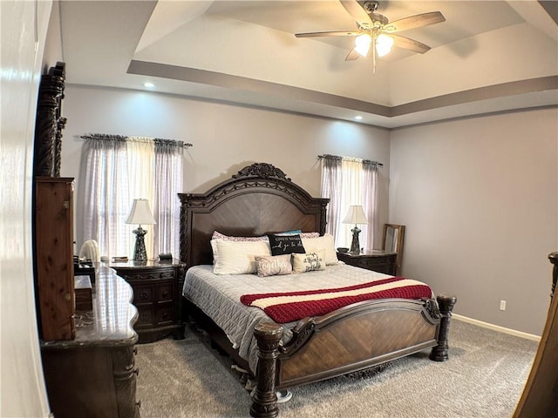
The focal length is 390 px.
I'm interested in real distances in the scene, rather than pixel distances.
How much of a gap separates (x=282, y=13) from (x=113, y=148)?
2.27m

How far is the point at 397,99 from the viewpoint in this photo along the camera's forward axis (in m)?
5.38

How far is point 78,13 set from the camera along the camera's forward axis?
262 cm

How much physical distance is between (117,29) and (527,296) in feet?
16.3

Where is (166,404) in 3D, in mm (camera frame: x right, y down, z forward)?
(-804, 1394, 2789)

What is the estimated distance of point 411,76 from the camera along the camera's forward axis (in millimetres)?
4996

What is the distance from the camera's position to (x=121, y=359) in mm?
1717

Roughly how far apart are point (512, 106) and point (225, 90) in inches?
131

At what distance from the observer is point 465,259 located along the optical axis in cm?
512

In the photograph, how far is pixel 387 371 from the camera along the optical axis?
344 centimetres

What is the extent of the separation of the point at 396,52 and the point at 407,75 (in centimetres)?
38

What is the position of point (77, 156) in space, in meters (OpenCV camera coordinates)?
(-2.14, -0.56, 4.16)

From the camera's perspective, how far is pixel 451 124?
5.34 metres

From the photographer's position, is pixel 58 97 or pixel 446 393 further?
pixel 446 393

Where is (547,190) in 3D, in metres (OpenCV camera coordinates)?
(3.03, -0.21, 4.41)

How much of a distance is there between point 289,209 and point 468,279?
249cm

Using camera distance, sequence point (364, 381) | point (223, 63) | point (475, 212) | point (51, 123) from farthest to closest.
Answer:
point (475, 212) > point (223, 63) > point (364, 381) > point (51, 123)

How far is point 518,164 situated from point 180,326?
430cm

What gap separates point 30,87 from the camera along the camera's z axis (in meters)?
1.03

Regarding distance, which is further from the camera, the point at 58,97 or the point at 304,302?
the point at 304,302

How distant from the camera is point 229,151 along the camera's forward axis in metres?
4.90

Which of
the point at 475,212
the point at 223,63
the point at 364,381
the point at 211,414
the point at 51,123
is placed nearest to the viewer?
the point at 51,123
